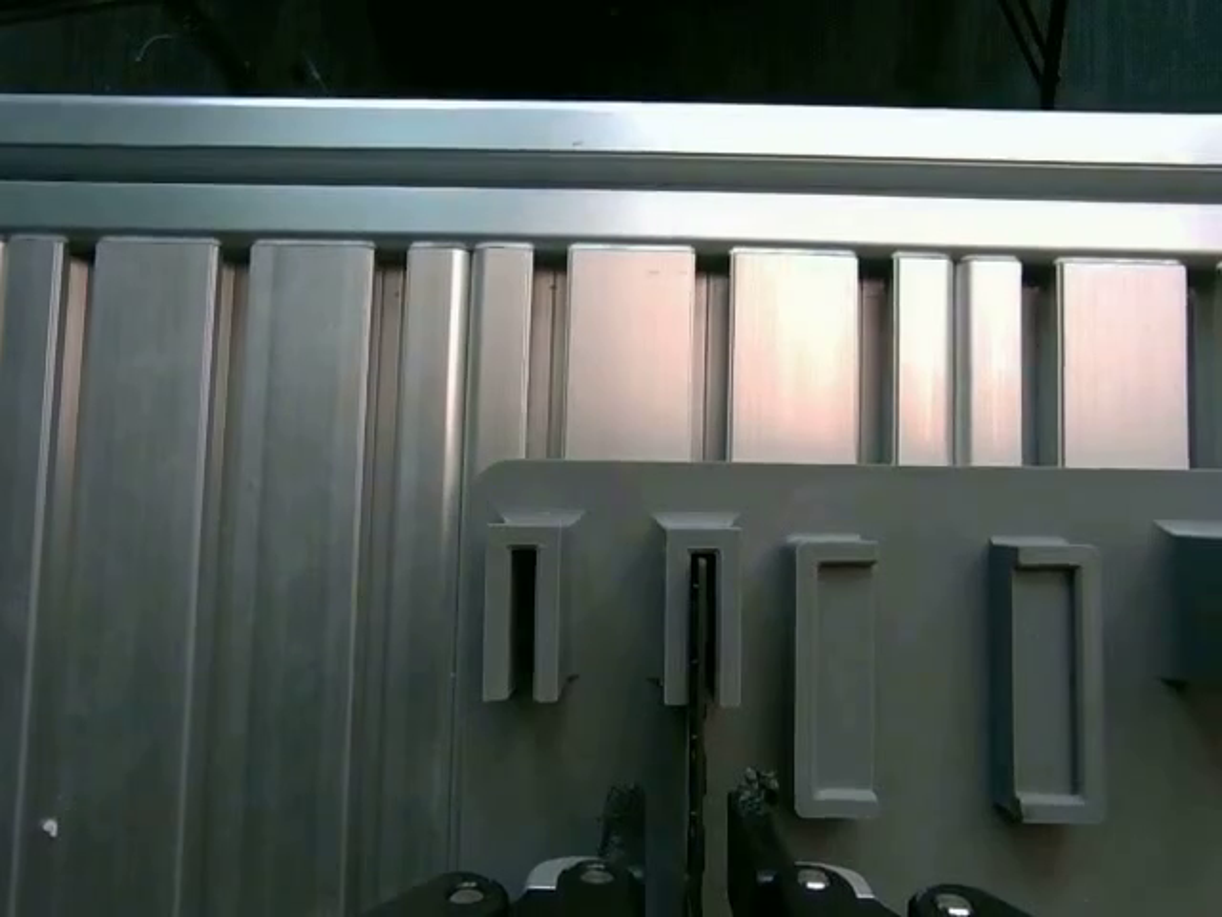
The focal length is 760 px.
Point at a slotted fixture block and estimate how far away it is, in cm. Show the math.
Location: (1045, 600)
Edges: (1045, 539), (1049, 821)
Size in the image = √((1049 - 1045)² + (821 - 539)²) = 282 px
True size ≈ 6.1 cm
Distance = focal length · true size / size in the image = 760 · 6.1 / 282 = 16.4 cm
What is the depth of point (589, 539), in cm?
17.5
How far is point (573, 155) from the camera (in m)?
0.185
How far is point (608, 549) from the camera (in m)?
0.175
